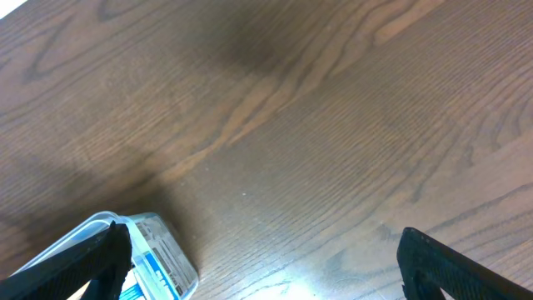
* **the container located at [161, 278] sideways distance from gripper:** 10 cm left
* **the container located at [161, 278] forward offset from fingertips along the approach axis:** 12 cm
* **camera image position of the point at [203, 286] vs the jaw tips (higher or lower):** lower
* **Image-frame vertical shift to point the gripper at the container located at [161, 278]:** down
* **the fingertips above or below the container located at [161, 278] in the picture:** above
